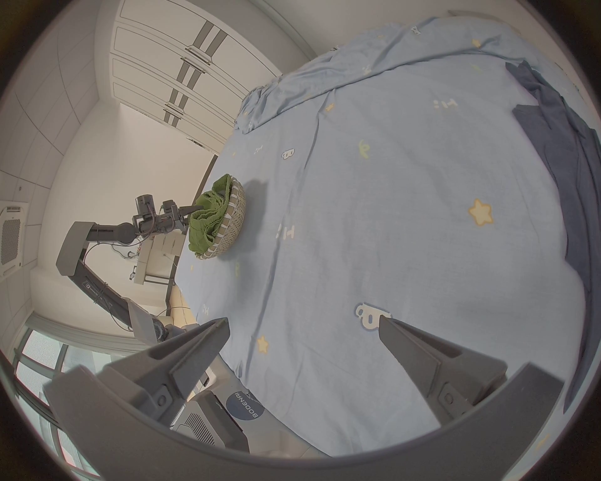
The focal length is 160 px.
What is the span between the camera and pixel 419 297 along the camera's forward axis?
0.545ft

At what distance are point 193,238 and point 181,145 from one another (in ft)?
9.36

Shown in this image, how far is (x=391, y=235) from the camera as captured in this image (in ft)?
0.69

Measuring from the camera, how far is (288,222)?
1.141 feet

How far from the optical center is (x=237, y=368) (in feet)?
1.04

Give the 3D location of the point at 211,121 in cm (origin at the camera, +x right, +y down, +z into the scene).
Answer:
(-93.5, -126.7, 134.4)

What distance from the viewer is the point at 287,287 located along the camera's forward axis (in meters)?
0.30

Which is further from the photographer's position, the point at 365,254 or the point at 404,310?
the point at 365,254

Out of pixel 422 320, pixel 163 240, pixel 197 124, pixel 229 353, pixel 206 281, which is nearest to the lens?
pixel 422 320

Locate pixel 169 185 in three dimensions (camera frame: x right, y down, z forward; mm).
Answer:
(-2221, -935, 2225)

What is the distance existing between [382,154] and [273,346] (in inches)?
16.16

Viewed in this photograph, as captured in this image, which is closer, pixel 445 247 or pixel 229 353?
pixel 445 247

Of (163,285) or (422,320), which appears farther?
(163,285)

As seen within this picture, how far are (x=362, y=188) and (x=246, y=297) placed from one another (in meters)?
0.34

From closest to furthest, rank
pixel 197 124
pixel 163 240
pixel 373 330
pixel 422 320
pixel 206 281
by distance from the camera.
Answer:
pixel 422 320
pixel 373 330
pixel 206 281
pixel 197 124
pixel 163 240

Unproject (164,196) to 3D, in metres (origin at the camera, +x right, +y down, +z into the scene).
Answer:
(-2.303, -0.750, 2.206)

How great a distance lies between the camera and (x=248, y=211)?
1.549 feet

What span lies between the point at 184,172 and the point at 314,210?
312.0cm

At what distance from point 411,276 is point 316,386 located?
8.67 inches

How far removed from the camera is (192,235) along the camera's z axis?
0.38 meters

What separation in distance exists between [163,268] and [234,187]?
334.2 centimetres

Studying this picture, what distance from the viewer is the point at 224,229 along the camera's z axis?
378 millimetres

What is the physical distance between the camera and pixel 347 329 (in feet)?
0.69
